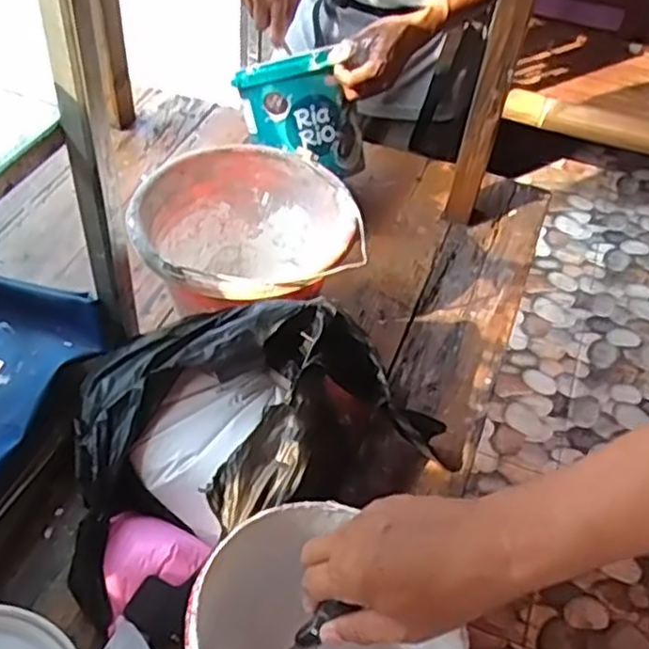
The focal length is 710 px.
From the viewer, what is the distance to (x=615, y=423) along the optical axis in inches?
68.94

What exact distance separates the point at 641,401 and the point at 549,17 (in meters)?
1.318

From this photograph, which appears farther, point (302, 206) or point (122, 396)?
point (302, 206)

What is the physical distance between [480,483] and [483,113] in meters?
0.921

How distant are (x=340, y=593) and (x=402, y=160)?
2.749 ft

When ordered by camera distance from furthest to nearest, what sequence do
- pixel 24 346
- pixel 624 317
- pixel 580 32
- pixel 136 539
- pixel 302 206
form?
pixel 580 32 > pixel 624 317 > pixel 302 206 > pixel 24 346 > pixel 136 539

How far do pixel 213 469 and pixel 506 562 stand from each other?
0.329 m

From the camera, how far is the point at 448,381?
84.3 cm

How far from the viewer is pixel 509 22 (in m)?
0.849

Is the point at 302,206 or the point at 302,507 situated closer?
the point at 302,507

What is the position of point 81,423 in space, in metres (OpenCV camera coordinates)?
(-0.239, 0.097, 0.681)

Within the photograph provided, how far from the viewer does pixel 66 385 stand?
0.720 m

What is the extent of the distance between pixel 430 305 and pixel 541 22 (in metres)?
1.827

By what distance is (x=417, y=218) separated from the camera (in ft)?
3.450

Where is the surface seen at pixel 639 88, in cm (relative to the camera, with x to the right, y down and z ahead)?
(93.0, -69.6, 223.4)

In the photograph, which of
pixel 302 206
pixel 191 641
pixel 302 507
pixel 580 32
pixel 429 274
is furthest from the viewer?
pixel 580 32

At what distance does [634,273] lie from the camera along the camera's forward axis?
217.1 cm

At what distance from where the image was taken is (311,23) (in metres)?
1.168

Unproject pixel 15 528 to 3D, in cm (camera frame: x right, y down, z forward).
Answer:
(-28.7, 18.9, 63.5)

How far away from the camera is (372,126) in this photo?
4.066ft

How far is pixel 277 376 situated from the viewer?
0.728 metres

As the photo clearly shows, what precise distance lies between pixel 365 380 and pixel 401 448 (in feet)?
0.348

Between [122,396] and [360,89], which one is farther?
[360,89]
